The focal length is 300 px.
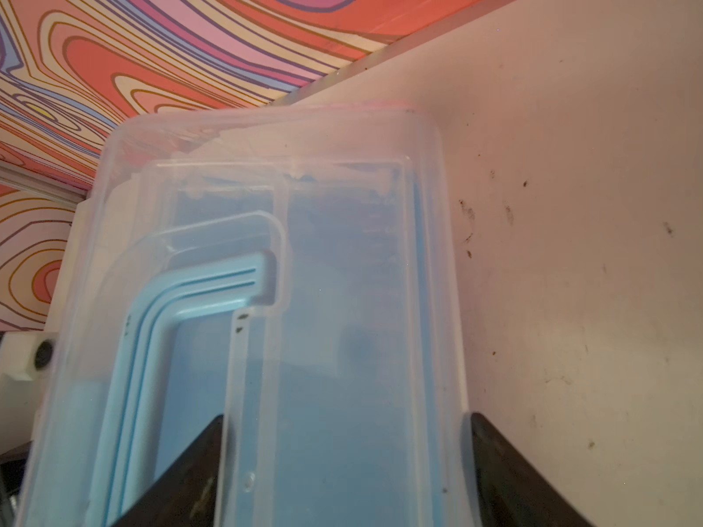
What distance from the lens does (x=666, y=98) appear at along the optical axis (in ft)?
0.561

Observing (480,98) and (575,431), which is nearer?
(575,431)

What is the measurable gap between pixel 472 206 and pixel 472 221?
0.42 inches

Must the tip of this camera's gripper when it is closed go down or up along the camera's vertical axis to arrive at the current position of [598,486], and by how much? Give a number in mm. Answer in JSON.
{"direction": "down", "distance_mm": 53}

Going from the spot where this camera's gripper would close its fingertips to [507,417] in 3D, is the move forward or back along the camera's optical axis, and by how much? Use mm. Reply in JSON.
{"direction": "forward", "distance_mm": 79}

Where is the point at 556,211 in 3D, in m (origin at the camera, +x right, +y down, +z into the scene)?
(0.126, -0.030, 0.184)

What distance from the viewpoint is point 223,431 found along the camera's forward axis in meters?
0.089

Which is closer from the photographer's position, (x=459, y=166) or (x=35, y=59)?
(x=459, y=166)

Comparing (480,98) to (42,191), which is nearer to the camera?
(480,98)

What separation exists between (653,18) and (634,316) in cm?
17.0

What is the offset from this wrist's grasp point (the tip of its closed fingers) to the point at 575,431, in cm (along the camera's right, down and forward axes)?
(12.1, 3.2, 6.3)

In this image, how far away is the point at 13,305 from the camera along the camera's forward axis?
1.946ft

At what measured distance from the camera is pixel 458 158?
224 millimetres

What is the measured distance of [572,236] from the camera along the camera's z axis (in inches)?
6.98

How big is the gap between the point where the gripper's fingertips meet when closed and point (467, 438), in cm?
5.2

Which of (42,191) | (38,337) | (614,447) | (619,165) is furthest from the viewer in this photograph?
(42,191)

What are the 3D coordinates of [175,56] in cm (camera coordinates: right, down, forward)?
(-20.7, -22.7, 34.0)

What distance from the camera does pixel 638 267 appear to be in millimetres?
160

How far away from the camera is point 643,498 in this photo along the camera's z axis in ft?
0.463

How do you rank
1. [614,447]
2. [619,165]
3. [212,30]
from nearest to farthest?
[614,447]
[619,165]
[212,30]

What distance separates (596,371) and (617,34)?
0.195 metres

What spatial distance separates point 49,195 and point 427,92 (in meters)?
0.845

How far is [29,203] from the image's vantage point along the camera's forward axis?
623mm

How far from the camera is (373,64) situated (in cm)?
30.6

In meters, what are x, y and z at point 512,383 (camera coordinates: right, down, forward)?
(0.094, 0.066, 0.176)

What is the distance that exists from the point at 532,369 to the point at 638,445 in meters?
0.050

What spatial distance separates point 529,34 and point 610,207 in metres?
0.136
